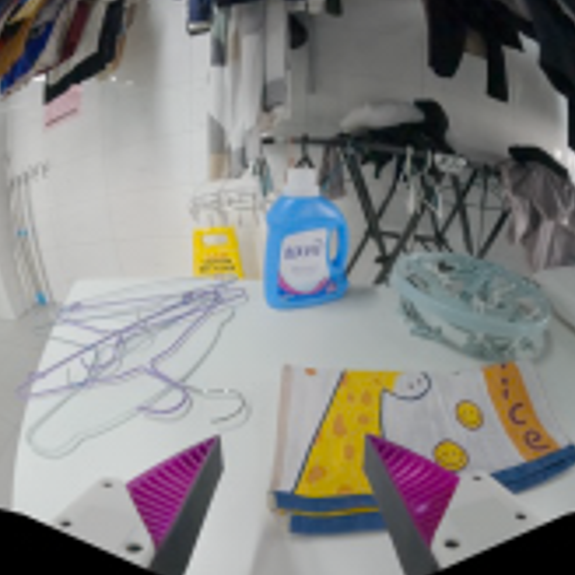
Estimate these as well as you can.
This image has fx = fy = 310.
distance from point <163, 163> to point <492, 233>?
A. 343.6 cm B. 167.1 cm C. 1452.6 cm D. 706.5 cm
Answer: B
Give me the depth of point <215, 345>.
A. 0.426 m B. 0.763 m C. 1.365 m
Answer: A
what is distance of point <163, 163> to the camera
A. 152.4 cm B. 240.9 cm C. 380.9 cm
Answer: A
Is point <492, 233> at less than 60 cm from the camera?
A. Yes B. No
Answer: B
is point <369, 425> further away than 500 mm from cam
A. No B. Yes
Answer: A
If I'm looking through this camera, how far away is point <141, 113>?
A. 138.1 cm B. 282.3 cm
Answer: A
